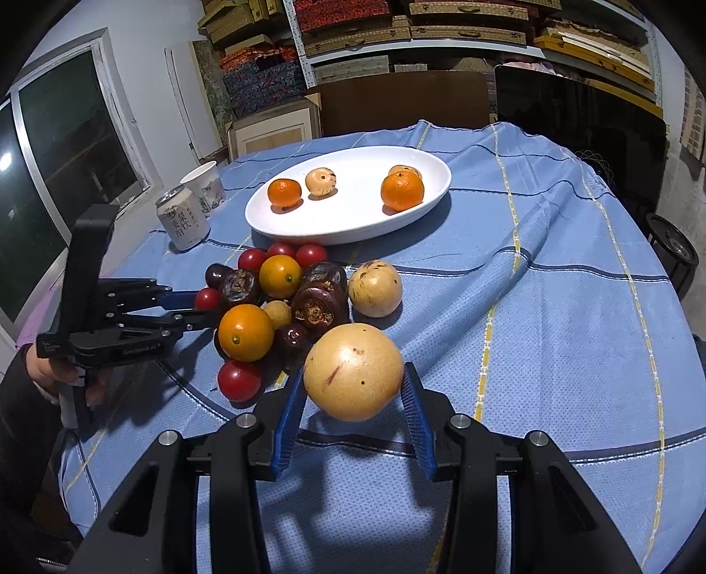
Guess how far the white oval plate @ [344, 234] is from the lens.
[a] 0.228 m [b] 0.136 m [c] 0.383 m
a

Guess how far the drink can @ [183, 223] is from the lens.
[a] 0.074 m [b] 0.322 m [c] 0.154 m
b

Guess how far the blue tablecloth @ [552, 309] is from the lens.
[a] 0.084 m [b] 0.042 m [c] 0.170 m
c

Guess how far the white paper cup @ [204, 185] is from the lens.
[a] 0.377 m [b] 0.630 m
a

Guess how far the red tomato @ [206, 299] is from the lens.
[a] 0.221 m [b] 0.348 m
a

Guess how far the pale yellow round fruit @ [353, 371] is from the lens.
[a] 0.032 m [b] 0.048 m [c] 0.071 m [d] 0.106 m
d

